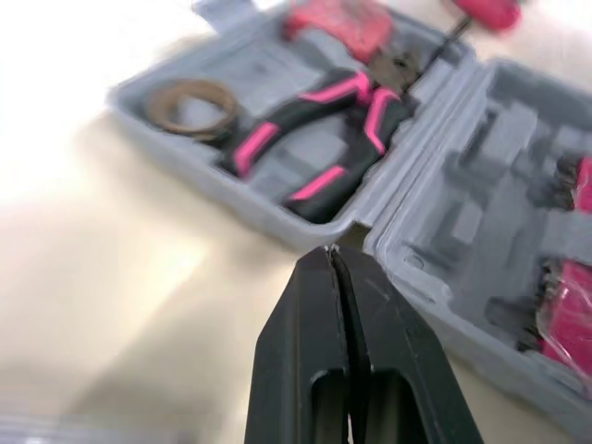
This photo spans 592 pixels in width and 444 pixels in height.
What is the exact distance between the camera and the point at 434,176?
163 mm

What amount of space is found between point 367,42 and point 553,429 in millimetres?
207

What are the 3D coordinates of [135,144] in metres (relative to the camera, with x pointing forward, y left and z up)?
(0.167, 0.075, 0.036)

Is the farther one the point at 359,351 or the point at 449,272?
the point at 449,272

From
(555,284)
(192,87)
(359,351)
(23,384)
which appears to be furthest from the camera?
(192,87)

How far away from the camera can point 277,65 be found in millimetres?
205

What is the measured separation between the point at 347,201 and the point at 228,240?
0.051m

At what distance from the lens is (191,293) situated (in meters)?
0.130

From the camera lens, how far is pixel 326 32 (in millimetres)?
223

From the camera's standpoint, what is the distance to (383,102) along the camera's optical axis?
18.1cm

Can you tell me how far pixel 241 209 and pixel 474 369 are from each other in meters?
0.103

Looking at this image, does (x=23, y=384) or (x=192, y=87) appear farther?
(x=192, y=87)

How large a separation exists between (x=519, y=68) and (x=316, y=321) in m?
0.232

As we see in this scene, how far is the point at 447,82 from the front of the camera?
0.207 metres

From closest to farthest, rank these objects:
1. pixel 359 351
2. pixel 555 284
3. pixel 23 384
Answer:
1. pixel 359 351
2. pixel 23 384
3. pixel 555 284

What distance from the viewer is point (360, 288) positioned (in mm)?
72

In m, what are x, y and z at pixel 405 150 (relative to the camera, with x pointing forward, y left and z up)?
(0.162, -0.048, 0.033)

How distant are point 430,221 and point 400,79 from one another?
9.4 cm

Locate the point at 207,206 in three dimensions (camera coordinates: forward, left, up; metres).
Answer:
(0.152, 0.037, 0.007)

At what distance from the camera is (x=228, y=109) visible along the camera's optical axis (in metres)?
0.168

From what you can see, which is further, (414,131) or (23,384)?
(414,131)

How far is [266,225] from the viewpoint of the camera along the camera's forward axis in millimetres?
145

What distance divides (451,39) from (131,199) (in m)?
0.216
